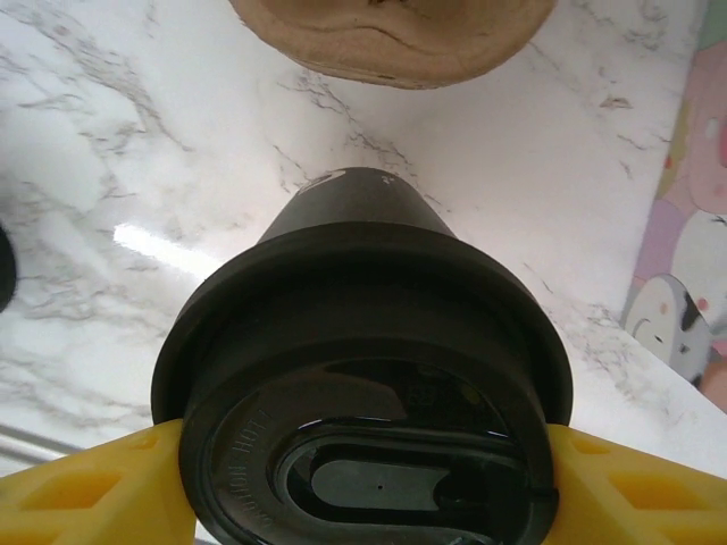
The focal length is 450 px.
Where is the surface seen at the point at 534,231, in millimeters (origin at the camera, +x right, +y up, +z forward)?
(89, 24, 233)

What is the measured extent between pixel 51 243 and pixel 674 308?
1.035 feet

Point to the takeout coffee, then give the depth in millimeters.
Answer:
[364, 363], 71 millimeters

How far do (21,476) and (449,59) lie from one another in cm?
14.0

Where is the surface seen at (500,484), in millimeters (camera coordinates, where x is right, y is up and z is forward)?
(25, -38, 80)

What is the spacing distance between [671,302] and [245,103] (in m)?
0.224

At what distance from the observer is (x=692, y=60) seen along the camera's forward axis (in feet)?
0.669

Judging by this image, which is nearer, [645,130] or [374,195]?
[374,195]

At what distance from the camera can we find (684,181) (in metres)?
0.207

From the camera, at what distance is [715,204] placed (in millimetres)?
188

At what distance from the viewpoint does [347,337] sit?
0.067 metres

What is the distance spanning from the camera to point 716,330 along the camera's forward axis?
186 mm

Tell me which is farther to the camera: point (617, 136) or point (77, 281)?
point (77, 281)

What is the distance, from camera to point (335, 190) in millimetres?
129

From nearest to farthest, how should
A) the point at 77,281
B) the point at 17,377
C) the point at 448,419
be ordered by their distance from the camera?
1. the point at 448,419
2. the point at 77,281
3. the point at 17,377

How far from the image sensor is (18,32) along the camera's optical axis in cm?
19.8

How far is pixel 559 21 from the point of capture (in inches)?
7.77

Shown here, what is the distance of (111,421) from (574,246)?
292 millimetres
